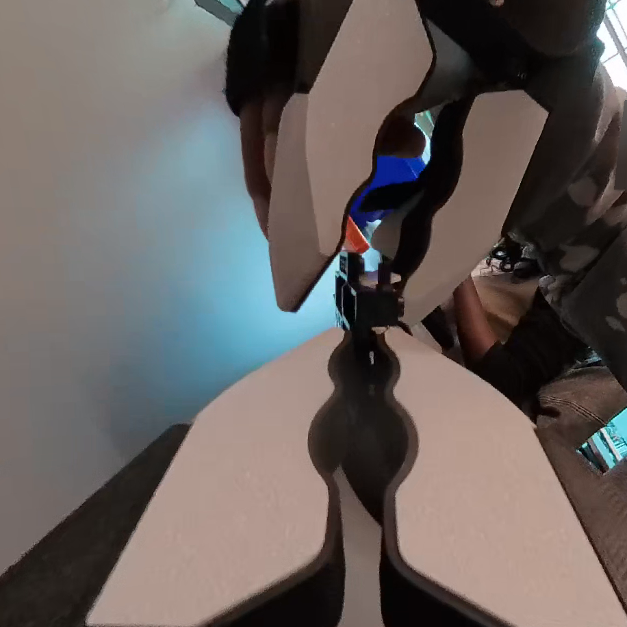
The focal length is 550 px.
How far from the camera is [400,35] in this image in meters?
0.155

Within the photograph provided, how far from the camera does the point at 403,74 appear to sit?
0.511ft

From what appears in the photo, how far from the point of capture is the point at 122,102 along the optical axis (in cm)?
36.6

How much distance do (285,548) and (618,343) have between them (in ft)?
1.220

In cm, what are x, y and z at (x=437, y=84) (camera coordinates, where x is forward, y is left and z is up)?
(18.5, -4.2, 7.3)

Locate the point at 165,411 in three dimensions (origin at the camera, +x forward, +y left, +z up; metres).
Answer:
(0.224, 0.056, -0.041)

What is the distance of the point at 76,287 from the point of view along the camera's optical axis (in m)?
0.227

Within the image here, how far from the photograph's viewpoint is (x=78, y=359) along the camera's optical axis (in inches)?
8.00

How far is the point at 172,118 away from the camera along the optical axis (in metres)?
0.424

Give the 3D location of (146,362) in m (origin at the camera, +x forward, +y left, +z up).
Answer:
(0.233, 0.066, -0.022)

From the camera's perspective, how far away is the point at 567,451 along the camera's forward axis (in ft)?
0.277

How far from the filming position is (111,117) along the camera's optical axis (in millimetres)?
339

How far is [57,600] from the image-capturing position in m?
0.065
